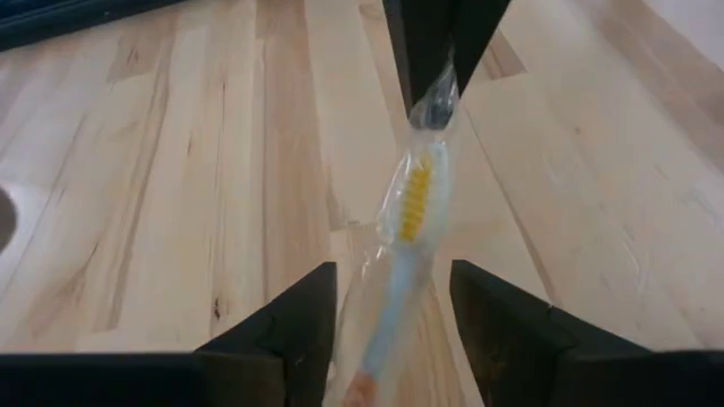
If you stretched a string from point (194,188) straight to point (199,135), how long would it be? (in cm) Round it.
4 cm
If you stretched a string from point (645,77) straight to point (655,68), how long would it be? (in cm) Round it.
1 cm
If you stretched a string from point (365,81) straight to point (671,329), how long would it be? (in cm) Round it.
20 cm
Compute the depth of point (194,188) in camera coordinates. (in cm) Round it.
22 cm
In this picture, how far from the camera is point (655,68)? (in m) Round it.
0.20 m
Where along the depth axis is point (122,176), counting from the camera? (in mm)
235 mm
